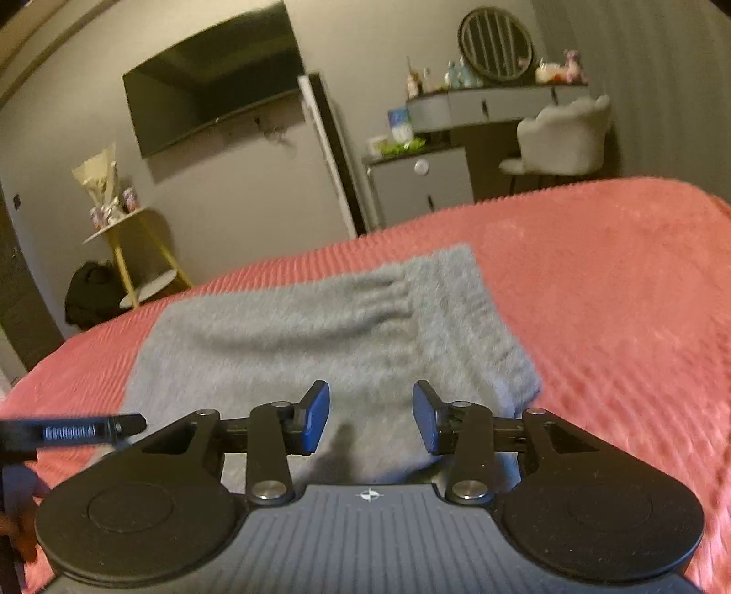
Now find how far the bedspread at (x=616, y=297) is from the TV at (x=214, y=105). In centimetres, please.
181.1 cm

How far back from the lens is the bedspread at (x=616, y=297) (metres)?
0.248 m

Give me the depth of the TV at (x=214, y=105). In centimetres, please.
135.0 cm

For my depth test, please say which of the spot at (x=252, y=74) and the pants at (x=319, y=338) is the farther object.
the spot at (x=252, y=74)

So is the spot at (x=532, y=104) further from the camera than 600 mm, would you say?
yes

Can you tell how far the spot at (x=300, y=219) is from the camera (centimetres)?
178.1 cm

